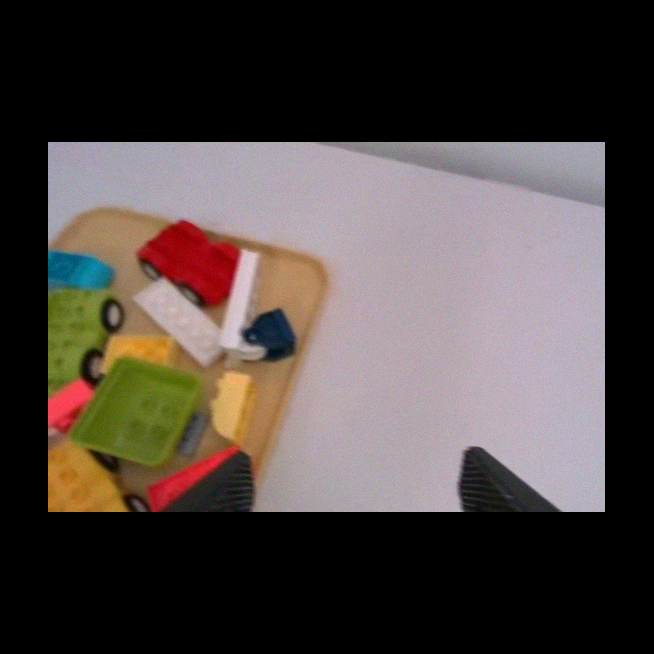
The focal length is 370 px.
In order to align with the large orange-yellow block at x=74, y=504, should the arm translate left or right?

It's left for the large orange-yellow block at x=74, y=504.

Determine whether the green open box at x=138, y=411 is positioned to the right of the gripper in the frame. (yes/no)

No.

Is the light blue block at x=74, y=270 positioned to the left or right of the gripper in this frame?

Pretty sure it's left.

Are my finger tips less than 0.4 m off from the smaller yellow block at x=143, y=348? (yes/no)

Yes.

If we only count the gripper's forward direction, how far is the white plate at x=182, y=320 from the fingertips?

Around 0.221 m forward.

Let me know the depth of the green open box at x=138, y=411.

Around 0.268 m.

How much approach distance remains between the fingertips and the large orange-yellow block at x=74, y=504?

0.096 m.

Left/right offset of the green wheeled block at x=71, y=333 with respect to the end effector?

Should be 0.229 m to the left.

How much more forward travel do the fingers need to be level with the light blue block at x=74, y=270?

0.250 m.

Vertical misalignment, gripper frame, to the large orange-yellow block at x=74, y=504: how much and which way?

Offset is 0.130 m down.

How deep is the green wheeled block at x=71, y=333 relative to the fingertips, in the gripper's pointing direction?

0.196 m forward.

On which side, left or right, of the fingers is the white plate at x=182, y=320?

Left, judging by the image.

